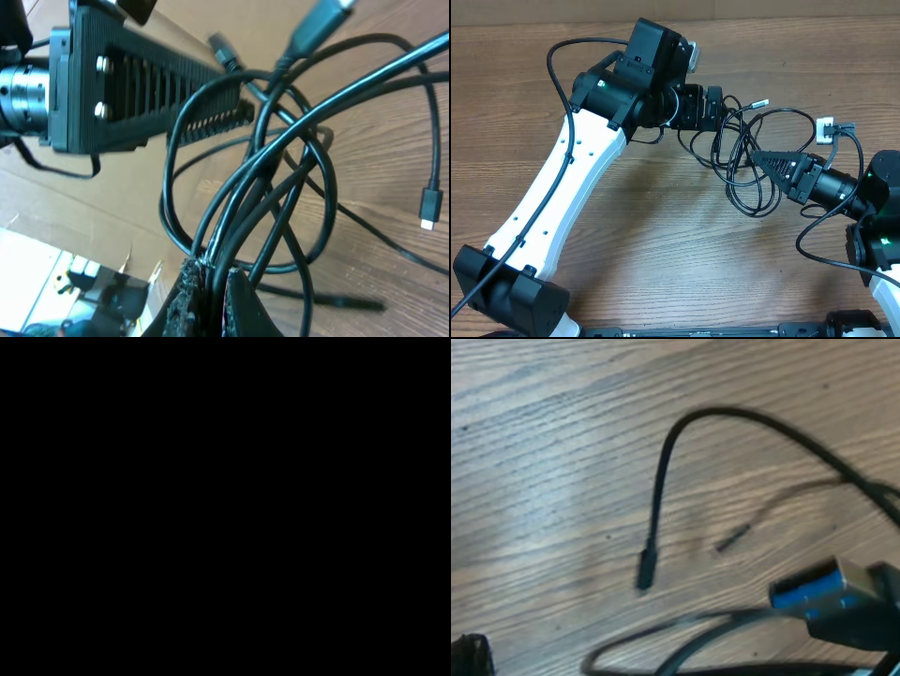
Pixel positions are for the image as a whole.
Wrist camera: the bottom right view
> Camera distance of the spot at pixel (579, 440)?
Approximately 33.3 centimeters.
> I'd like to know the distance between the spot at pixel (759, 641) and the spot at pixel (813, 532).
Roughly 11.4 centimeters.
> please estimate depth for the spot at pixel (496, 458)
Roughly 31.1 centimeters.
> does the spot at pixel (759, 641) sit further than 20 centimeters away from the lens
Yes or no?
Yes
